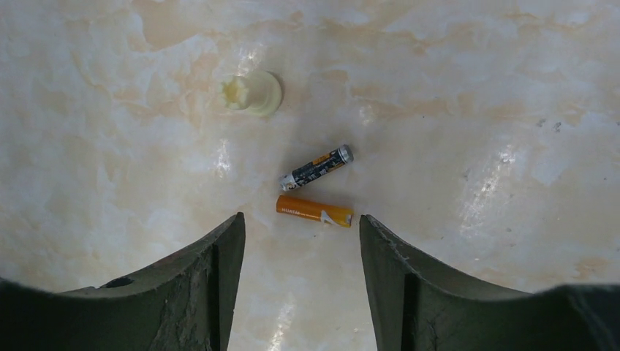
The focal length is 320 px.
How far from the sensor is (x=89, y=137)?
0.686 ft

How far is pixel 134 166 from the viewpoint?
0.206 meters

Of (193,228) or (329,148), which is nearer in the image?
(329,148)

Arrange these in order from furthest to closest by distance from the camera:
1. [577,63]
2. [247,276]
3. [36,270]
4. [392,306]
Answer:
[36,270]
[247,276]
[577,63]
[392,306]

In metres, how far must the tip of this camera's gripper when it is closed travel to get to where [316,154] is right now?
0.043

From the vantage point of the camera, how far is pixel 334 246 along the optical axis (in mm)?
186

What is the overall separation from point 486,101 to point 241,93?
0.375 feet

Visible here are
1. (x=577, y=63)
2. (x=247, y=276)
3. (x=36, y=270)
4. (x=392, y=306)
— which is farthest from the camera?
(x=36, y=270)

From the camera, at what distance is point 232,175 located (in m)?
0.190

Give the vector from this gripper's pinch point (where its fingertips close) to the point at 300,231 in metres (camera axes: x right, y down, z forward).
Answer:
(-0.002, 0.012, 0.039)

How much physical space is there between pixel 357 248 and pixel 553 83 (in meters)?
0.124

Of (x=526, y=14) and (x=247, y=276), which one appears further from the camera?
(x=247, y=276)

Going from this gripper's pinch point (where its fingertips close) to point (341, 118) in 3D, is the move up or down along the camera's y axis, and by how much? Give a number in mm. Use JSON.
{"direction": "up", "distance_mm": 52}

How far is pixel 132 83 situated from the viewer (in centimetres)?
19.2

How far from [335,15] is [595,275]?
182 millimetres

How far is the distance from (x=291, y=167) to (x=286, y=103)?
0.035 meters

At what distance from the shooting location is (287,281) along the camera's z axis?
199 mm

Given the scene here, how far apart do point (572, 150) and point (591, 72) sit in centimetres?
3.5

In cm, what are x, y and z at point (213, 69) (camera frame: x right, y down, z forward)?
(-5.4, -6.1, 17.7)

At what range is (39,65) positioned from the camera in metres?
0.205

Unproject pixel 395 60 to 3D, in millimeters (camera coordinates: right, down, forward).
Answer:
(42, -57, 154)

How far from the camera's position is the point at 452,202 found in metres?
0.164

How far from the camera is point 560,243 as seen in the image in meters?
0.156

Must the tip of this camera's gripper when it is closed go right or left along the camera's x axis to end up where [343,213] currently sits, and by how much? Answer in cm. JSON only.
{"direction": "right", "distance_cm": 2.2}

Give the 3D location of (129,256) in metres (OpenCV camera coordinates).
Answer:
(-0.130, 0.057, 0.226)

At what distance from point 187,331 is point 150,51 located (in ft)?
0.550

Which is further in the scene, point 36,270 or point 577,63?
point 36,270
